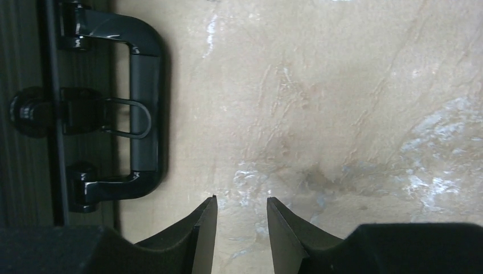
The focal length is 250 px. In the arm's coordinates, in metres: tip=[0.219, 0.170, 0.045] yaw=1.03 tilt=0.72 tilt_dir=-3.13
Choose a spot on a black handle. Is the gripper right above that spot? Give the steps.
Black handle: pixel (113, 27)
Going straight down, the gripper lands at: (263, 183)
Gap right in the picture ≈ -0.095 m
Gap up in the picture ≈ 0.109 m
Picture right, in the arm's axes = (cos(yaw), sin(yaw)) = (cos(1.03), sin(1.03)) = (0.515, 0.857)
Picture up, in the arm's axes = (-sin(yaw), cos(yaw)) = (-0.857, 0.515)
Move = gap right × picture right + gap up × picture up = -0.095 × (0.515, 0.857) + 0.109 × (-0.857, 0.515) = (-0.142, -0.025) m
Goal = tip + move = (0.219, 0.170) + (-0.142, -0.025) = (0.077, 0.145) m
Length of the move = √((-0.142)² + (-0.025)²) = 0.144 m
Lined up (within 0.02 m)? 0.144 ≥ 0.02, so no
